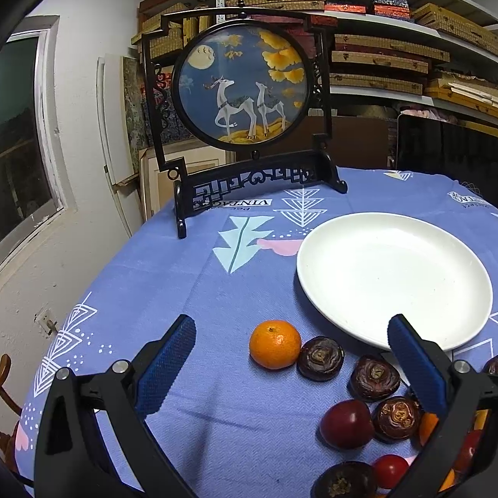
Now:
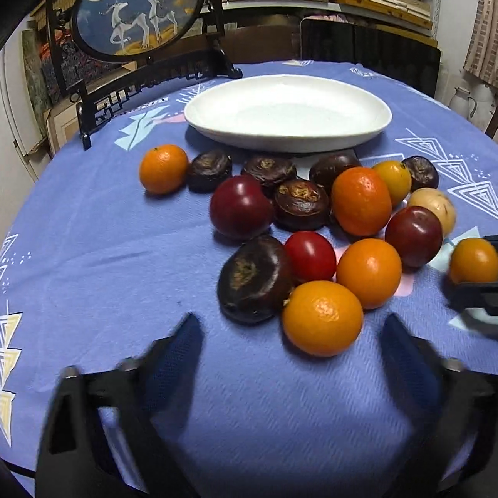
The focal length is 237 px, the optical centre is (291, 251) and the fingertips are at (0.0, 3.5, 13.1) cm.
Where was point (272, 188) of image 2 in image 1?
[375, 401]
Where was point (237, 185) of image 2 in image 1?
[354, 415]
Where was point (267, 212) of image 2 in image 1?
[368, 435]
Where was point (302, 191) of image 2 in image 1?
[401, 413]
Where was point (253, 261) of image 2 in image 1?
[350, 482]
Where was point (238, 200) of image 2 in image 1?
[349, 427]
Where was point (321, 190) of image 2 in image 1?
[416, 412]
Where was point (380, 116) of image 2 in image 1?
[483, 300]
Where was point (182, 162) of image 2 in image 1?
[298, 350]
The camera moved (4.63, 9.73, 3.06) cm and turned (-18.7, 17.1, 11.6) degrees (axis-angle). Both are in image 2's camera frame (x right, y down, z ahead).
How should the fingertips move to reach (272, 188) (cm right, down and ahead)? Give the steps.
Same point in image 1: (375, 401)
Lens distortion: too large to triangulate
Depth by eye: about 16.9 cm
Right of the camera = (x - centre x) * depth / focal length = (272 - 291) * 16.9 / 237 = -1.4 cm
Down from the camera = (y - centre y) * depth / focal length = (188 - 251) * 16.9 / 237 = -4.5 cm
Offset = (right, down, depth) - fingertips = (-1.4, -4.5, 16.9) - (0.0, 3.5, 13.1) = (-1.4, -8.0, 3.8) cm
Would the fingertips close on that exact spot? no
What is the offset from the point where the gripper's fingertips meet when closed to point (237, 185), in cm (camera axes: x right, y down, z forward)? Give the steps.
Same point in image 1: (354, 415)
Lens distortion: too large to triangulate
Depth by eye: about 13.6 cm
Right of the camera: about -3.2 cm
Down from the camera: about -4.0 cm
Offset = (right, down, depth) - fingertips = (-3.2, -4.0, 13.6) - (0.0, 3.5, 13.1) = (-3.2, -7.5, 0.5) cm
Would the fingertips close on that exact spot? no
